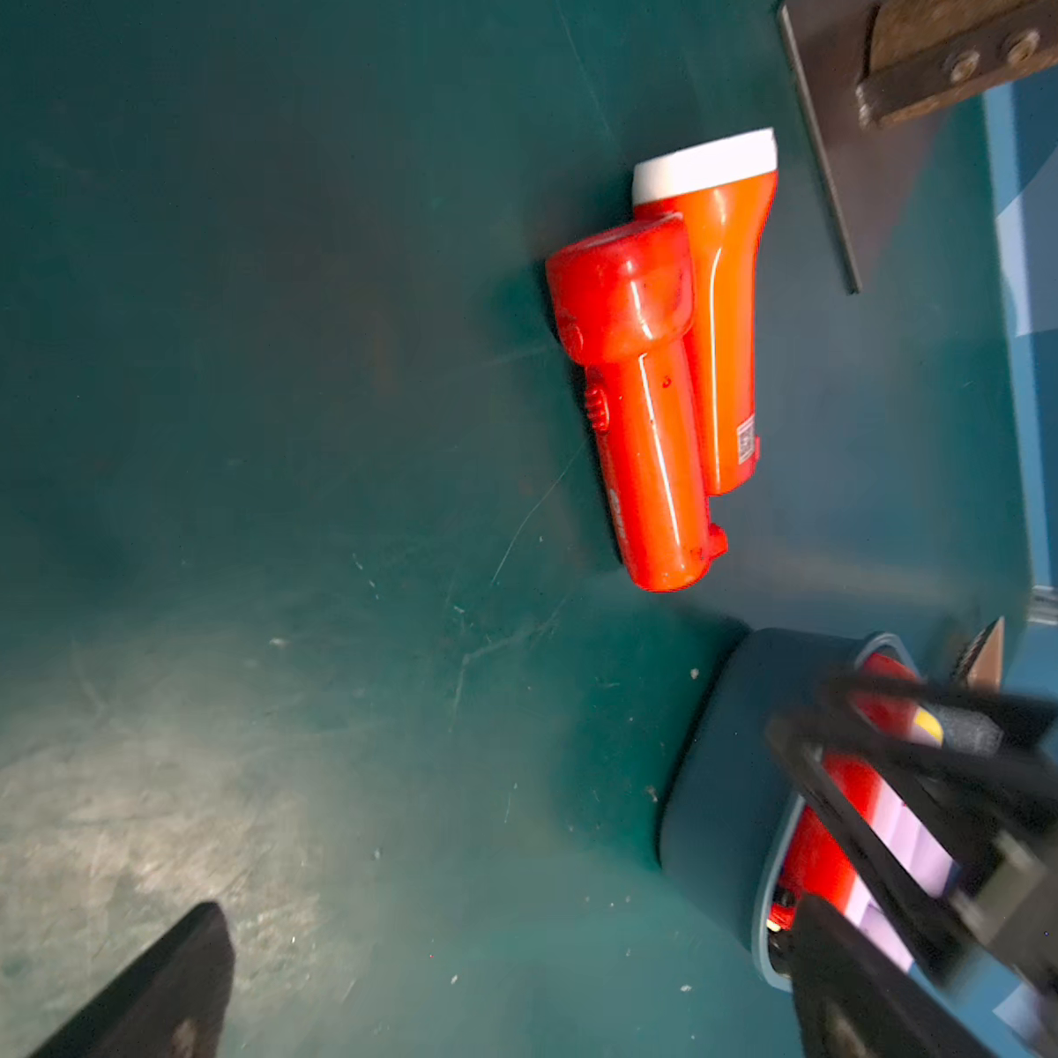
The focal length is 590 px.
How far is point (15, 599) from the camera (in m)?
0.13
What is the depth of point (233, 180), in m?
0.14
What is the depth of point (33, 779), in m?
0.14
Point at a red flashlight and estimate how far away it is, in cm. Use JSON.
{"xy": [621, 280], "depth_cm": 17.1}
